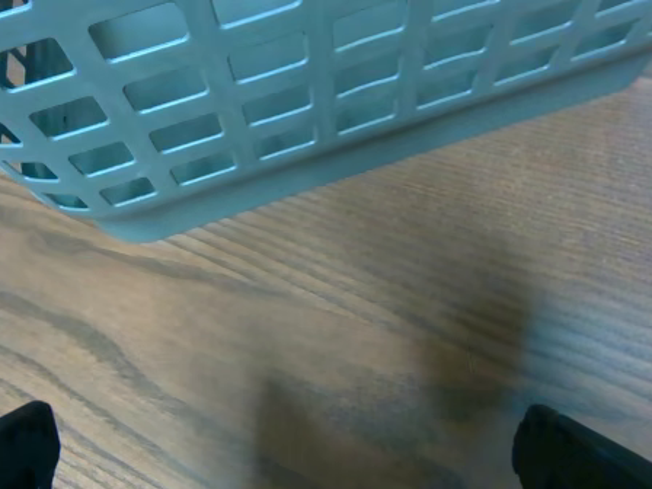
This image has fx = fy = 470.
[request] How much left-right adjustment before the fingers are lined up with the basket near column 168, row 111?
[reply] Estimate: 0.039 metres to the left.
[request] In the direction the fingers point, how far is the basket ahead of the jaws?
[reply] 0.098 metres or so.
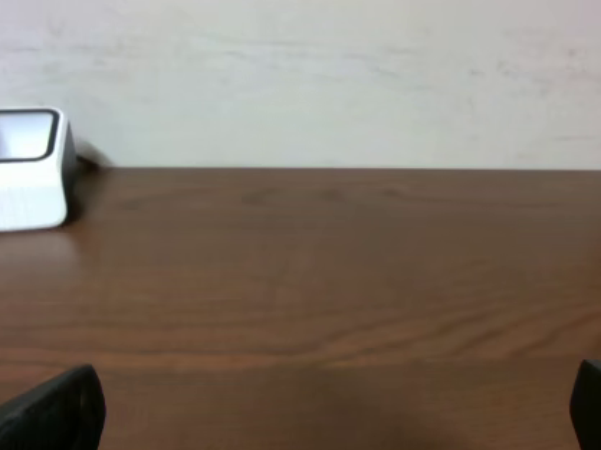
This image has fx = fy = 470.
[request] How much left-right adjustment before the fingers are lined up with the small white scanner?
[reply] Estimate: 0.288 metres to the left.
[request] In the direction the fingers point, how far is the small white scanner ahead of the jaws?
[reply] 0.335 metres or so.
